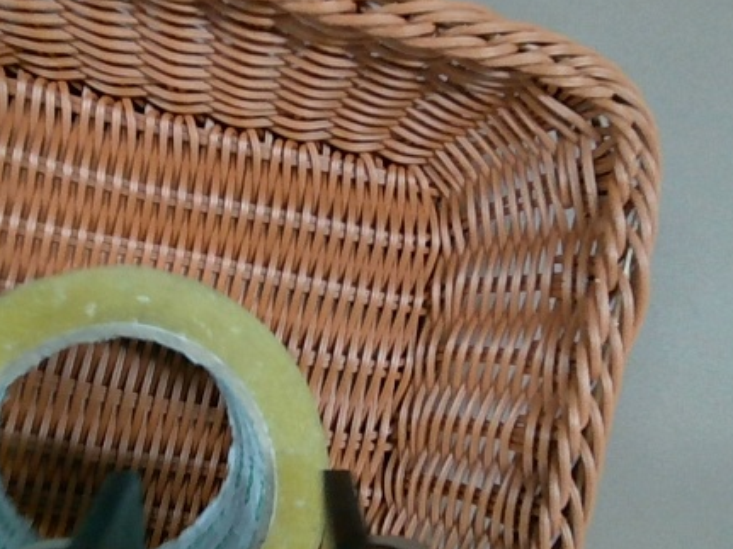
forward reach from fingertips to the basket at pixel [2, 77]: 5.9 cm.
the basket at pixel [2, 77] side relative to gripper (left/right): Left.
